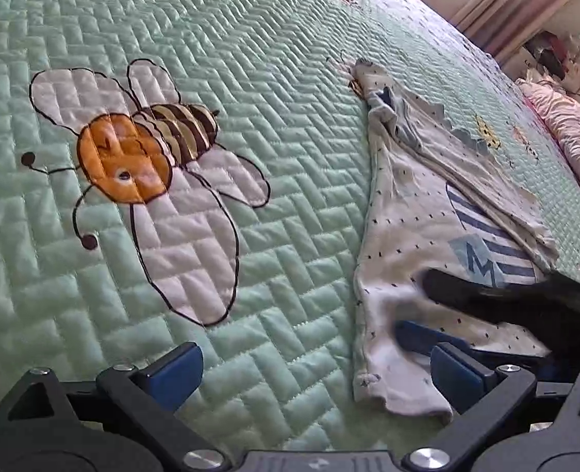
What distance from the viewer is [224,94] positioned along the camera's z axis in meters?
0.28

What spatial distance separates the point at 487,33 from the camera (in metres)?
2.03

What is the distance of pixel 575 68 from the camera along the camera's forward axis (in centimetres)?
185.4

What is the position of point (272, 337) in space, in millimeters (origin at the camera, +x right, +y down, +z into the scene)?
(-9, 50, 185)

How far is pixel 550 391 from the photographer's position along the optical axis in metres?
0.08

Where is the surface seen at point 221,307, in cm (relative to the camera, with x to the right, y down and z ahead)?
(-3.2, 3.3, 17.8)

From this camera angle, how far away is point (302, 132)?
0.973 ft

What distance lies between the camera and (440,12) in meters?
2.05

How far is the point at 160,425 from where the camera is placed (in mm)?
69

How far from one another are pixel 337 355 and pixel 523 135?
0.95 m

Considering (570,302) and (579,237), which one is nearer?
(570,302)

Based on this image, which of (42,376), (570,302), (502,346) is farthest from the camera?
(502,346)

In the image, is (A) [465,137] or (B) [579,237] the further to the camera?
(B) [579,237]

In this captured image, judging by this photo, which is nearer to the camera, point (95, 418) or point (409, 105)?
point (95, 418)

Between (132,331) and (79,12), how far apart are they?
26.7 centimetres

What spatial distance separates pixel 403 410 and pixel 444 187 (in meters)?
0.25

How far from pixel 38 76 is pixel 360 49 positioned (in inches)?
17.46

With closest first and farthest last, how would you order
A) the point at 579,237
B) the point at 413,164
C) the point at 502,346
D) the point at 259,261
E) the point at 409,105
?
1. the point at 259,261
2. the point at 502,346
3. the point at 413,164
4. the point at 409,105
5. the point at 579,237

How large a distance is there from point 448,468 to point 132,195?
17.8 cm

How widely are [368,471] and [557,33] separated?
114.73 inches

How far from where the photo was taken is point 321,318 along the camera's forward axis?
8.26 inches

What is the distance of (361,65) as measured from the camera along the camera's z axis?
43.1cm

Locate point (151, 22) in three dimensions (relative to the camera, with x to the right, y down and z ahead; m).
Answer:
(-0.123, -0.186, 0.285)
